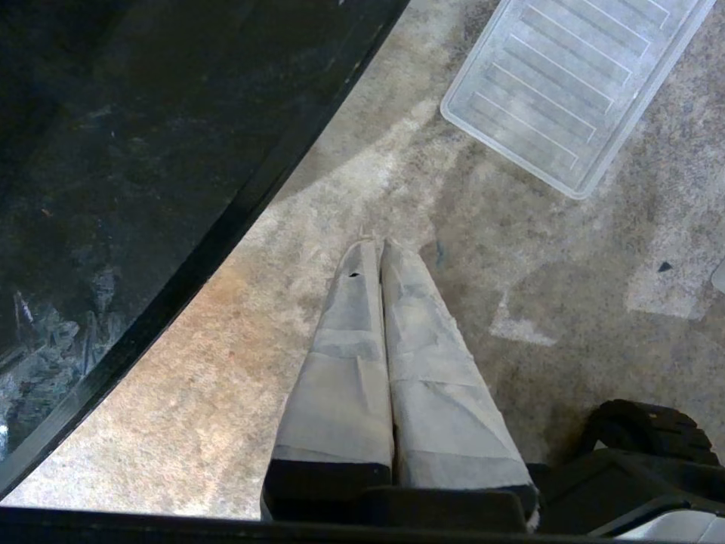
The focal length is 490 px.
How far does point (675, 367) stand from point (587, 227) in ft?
0.639

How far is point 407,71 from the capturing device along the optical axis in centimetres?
51.6

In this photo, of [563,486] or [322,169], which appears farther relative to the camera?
[322,169]

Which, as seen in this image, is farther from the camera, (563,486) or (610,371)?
(610,371)

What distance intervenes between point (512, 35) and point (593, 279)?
0.276 m

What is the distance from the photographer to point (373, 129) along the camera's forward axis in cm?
52.0

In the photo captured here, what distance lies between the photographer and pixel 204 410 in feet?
1.769

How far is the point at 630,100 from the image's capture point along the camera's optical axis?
53.4 centimetres

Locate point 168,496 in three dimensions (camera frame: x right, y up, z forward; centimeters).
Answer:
(-22.5, -26.1, 54.8)

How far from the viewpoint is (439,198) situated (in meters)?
0.534

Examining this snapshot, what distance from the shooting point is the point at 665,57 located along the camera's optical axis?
0.532 m

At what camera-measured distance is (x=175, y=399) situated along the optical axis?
535 mm

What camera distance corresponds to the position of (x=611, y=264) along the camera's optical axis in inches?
21.91

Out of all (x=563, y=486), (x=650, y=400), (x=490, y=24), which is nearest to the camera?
(x=563, y=486)

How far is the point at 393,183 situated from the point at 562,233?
0.634 feet

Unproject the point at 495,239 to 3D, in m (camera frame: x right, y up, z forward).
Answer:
(0.143, 0.035, 0.543)

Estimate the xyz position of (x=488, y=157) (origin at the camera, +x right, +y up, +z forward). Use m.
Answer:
(0.133, 0.122, 0.533)

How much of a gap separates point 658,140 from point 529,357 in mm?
270

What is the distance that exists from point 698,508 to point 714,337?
1.077 ft

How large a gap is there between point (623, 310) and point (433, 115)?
30.4 centimetres

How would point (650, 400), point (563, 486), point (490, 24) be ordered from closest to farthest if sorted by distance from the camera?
point (563, 486)
point (490, 24)
point (650, 400)

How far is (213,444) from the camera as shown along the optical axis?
0.544 meters
